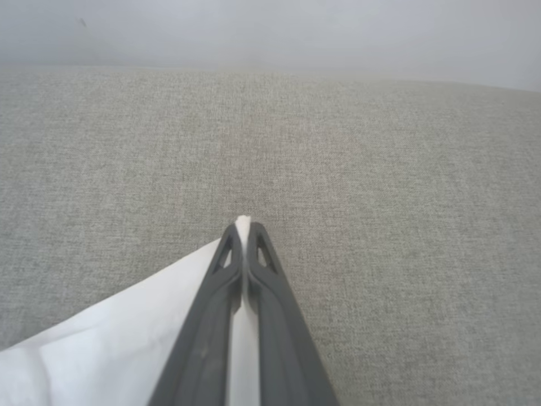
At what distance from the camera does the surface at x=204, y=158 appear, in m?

0.151 m

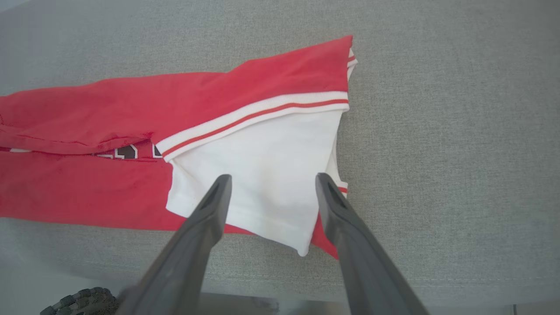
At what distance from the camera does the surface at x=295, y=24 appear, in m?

0.220 m

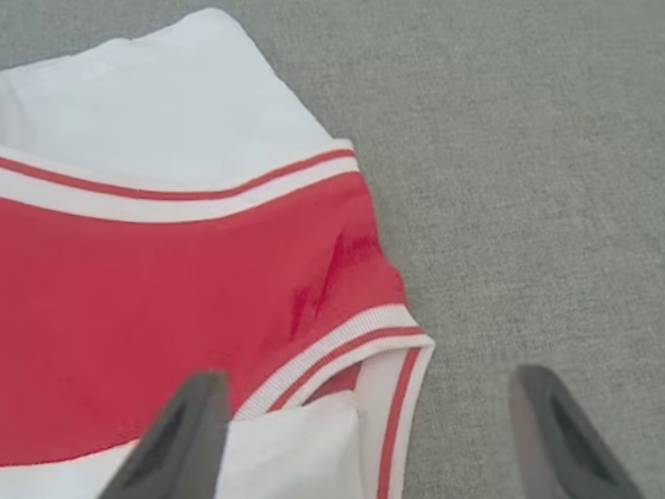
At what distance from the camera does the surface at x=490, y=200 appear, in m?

0.272 m

